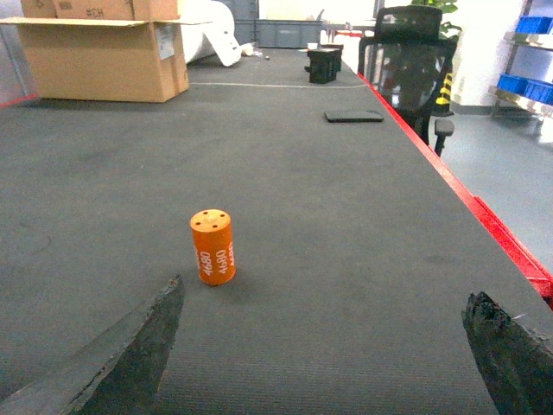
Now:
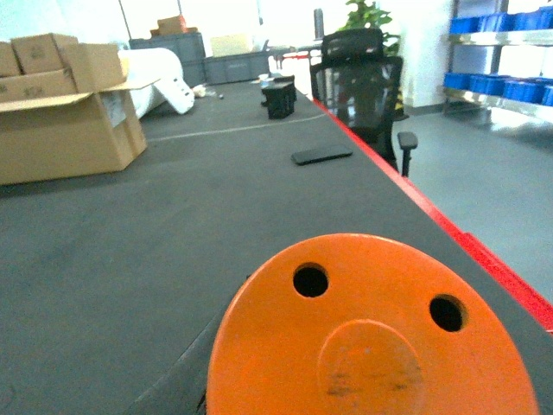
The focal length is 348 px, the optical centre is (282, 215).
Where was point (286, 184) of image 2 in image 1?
[313, 135]
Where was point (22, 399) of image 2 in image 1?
[56, 245]
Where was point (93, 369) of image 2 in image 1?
[116, 236]
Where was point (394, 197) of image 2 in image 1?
[414, 159]
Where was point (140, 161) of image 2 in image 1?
[180, 98]
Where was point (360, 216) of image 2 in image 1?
[377, 169]
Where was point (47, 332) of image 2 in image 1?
[81, 206]
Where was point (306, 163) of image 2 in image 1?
[336, 121]
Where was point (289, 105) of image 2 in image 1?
[332, 72]
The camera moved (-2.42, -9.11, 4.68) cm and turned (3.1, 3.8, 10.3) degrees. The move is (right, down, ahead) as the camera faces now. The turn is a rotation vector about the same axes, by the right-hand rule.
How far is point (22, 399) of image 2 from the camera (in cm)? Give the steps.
Same point in image 1: (56, 245)
Lens distortion: small
Corrected for the turn = (56, 245) rotated by (-3.1, -3.8, -10.3) degrees = (31, 310)
Disparity in y = 310 - 399 = -89 px
Pixels from centre = 310 - 215 = 95 px
Depth = (focal length · move down - pixels from centre · move ahead) / disparity = (348 · (-9.11) - 95 · 4.68) / (-89) = (-3170.28 - 444.6) / (-89) = -3614.88 / (-89) = 40.6 cm
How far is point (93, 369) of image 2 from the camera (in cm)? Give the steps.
Same point in image 1: (116, 236)
Lens distortion: small
Corrected for the turn = (116, 236) rotated by (-3.1, -3.8, -10.3) degrees = (94, 289)
Disparity in y = 289 - 369 = -80 px
Pixels from centre = 289 - 215 = 74 px
Depth = (focal length · move down - pixels from centre · move ahead) / disparity = (348 · (-9.11) - 74 · 4.68) / (-80) = (-3170.28 - 346.32) / (-80) = -3516.6 / (-80) = 44.0 cm
